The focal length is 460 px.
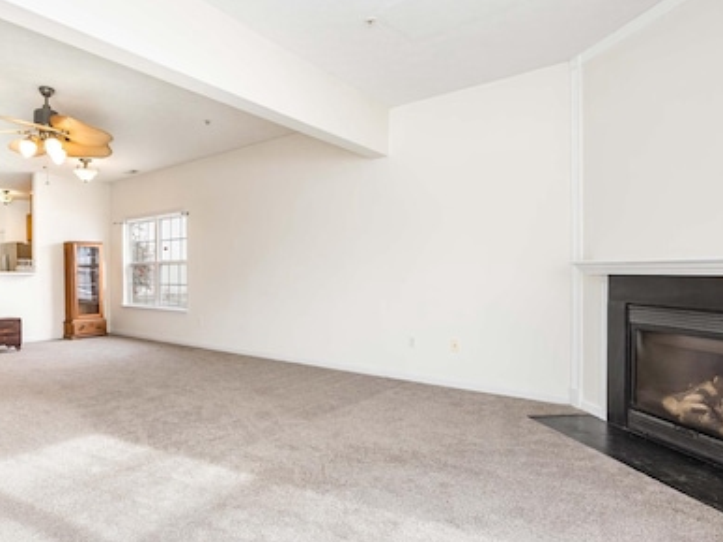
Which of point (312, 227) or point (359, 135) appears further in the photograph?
point (312, 227)

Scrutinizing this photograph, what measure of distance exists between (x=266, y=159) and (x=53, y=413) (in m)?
3.84

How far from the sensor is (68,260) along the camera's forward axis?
676 centimetres

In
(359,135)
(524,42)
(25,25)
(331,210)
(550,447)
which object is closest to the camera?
(25,25)

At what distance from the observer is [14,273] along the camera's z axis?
6105 mm

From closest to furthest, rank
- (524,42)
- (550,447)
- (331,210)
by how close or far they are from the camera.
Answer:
1. (550,447)
2. (524,42)
3. (331,210)

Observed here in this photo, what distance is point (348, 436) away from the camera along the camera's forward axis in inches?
121

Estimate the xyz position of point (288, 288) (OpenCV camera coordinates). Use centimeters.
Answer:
(-94, 22, 558)

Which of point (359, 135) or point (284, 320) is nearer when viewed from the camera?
point (359, 135)

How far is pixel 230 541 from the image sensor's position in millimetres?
1752

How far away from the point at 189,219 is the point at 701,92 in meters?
5.65

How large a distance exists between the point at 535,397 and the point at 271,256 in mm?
3223

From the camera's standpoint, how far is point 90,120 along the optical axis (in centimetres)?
448

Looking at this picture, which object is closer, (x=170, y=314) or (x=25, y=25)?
(x=25, y=25)

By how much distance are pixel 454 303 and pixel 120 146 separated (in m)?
4.45

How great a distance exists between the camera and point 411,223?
4.74m

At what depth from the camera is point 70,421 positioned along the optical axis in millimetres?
2966

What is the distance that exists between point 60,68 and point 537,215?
159 inches

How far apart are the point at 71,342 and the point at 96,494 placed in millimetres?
5525

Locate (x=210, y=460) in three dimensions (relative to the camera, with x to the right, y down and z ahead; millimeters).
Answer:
(-874, 1087, 2488)

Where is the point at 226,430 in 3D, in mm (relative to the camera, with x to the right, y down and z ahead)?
(-931, 1093, 2995)

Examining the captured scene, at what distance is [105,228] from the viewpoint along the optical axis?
751 cm

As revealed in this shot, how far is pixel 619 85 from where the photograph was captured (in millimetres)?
3710
